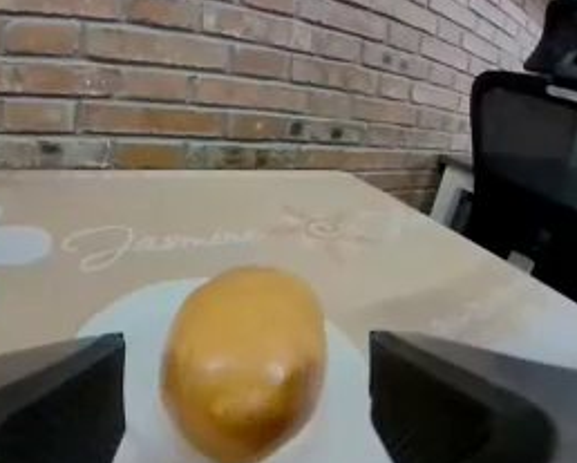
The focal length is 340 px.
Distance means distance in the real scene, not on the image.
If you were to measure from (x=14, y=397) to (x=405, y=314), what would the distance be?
9.90 inches

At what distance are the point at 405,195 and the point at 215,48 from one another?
2.275ft

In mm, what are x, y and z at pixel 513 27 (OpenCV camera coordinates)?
(786, -655, 913)

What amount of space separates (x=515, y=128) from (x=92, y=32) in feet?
2.77

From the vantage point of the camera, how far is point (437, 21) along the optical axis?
728mm

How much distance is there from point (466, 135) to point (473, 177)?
214 mm

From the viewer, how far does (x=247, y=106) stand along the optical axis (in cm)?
58.7

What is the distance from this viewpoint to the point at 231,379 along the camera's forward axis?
87mm

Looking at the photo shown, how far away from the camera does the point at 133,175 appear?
38.7 cm

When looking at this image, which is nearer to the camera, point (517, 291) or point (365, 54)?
point (517, 291)

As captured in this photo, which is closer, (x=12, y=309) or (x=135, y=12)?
(x=12, y=309)

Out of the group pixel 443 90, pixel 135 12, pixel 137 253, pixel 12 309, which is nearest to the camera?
pixel 12 309

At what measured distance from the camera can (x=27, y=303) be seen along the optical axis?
17.9 cm

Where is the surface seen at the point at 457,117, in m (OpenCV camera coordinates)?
(0.523, -0.333, 0.946)

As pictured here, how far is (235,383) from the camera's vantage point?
0.09 m

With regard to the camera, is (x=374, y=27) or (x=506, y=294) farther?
(x=374, y=27)

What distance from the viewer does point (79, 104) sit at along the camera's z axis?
438mm

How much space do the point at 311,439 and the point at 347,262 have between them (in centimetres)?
18.0

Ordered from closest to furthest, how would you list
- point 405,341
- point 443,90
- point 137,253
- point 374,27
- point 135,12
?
point 405,341, point 137,253, point 135,12, point 374,27, point 443,90

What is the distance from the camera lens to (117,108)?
18.58 inches

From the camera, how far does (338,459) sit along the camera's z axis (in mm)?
142

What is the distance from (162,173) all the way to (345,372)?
336mm

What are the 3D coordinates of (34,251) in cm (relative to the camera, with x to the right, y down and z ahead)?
(-19.2, 2.2, 22.1)
